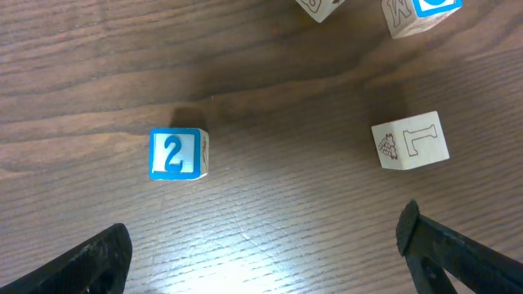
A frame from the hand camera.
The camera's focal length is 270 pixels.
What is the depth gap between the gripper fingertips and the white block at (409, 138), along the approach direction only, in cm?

About 7.6 centimeters

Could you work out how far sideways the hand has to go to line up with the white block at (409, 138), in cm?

Right 9.1 centimeters

